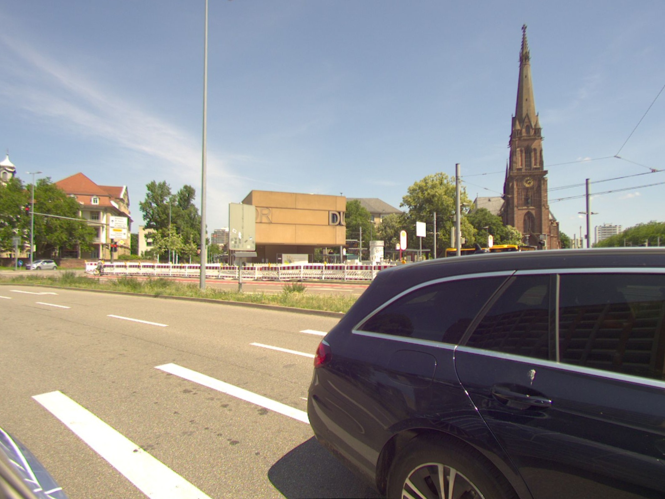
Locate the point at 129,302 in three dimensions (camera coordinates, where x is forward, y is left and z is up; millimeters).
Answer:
(14620, 7060, -1777)

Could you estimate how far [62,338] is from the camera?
8054 millimetres

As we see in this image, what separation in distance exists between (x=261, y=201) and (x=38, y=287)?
18775 millimetres

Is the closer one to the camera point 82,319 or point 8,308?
point 82,319

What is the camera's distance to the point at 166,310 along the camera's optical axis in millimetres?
11922

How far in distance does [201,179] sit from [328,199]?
24354 mm

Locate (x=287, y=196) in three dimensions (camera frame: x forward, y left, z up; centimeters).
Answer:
(3884, 429, 483)

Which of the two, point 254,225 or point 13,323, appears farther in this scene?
point 254,225

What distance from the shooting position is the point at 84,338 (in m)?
7.96

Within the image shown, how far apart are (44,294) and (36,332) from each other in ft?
41.1

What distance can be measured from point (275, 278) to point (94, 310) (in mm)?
18334

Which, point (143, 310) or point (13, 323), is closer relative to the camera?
point (13, 323)

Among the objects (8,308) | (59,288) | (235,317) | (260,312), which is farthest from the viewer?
(59,288)

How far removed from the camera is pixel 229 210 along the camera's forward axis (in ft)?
47.4

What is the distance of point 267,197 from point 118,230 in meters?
18.8

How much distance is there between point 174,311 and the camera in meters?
11.7

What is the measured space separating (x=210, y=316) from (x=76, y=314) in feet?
13.0

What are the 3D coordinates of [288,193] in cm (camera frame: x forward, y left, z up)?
(3882, 425, 504)

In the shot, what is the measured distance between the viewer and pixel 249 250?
15151mm

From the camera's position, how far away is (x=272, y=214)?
38289 mm

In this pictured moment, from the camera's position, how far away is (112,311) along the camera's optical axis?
11924 mm

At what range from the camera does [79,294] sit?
1894cm

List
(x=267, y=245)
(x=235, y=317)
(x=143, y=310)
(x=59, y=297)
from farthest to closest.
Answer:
(x=267, y=245) > (x=59, y=297) > (x=143, y=310) > (x=235, y=317)
